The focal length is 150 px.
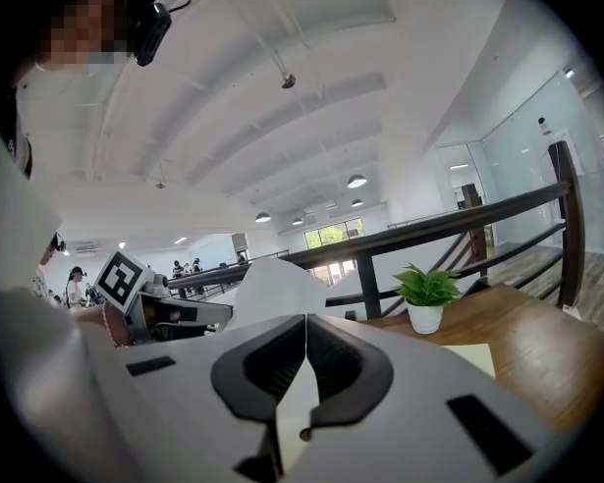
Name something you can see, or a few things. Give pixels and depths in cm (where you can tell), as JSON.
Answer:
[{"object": "white hump", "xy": [269, 287]}, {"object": "pale yellow flat folder", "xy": [474, 357]}, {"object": "white pot", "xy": [425, 319], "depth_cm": 27.7}]

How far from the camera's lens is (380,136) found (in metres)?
3.36

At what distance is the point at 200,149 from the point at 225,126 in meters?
0.88

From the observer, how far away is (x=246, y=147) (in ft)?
10.36

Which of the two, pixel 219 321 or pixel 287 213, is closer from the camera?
pixel 219 321

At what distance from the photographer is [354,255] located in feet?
1.70

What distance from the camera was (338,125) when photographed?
9.708ft

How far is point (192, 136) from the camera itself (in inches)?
91.83

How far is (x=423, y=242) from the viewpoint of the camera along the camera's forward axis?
1.422ft

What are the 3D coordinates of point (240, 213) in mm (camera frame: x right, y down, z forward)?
(-2360, -1071, 5401)

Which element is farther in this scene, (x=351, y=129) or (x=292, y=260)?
(x=351, y=129)

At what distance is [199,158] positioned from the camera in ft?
9.83

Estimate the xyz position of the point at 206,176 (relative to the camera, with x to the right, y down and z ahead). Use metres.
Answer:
(-2.730, -1.874, 3.664)

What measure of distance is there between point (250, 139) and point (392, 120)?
10.567 feet

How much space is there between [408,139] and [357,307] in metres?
3.47

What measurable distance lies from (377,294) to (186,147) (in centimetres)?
419.6

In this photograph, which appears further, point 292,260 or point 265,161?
point 265,161

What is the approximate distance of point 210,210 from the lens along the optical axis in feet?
14.93
